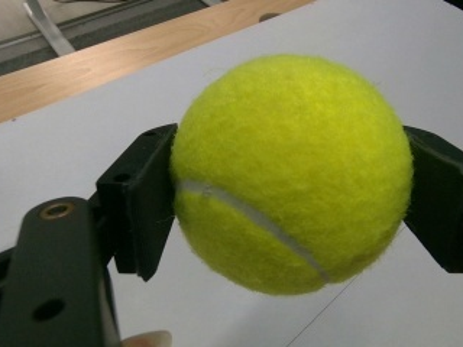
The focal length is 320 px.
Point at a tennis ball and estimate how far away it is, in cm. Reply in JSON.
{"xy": [291, 156], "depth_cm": 7.2}
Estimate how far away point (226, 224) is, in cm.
7.9
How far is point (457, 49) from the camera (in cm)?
42.4
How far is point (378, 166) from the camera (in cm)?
7.7
